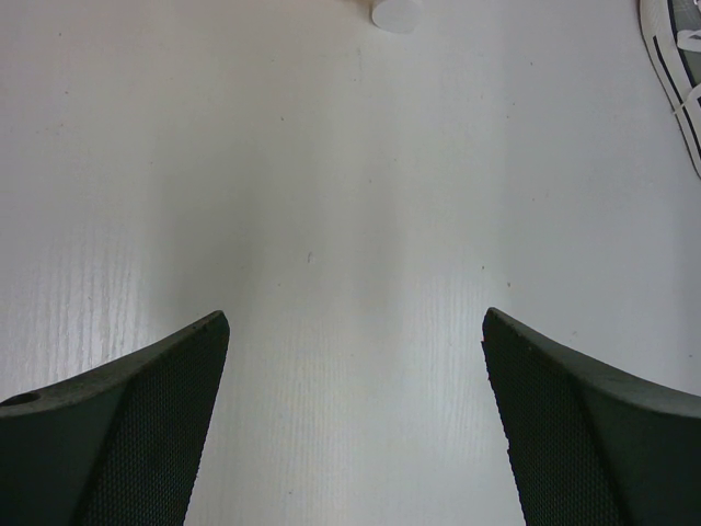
If I'm looking through this camera, how far away is the point at <299, 447>? Round it.
=> roughly 27 centimetres
Tell me which of the point at <457, 353> and the point at <129, 260> is more distant from the lens.
=> the point at <457, 353>
whats closer to the camera the point at <685, 283> or the point at <168, 166>
=> the point at <168, 166>
I'm trying to figure out if the point at <287, 424> or the point at <433, 344> is closer to the camera. Which?
=> the point at <287, 424>
How much distance lies between the point at <168, 166> and the point at <299, 447>, point to point? Round it.
=> roughly 19 centimetres
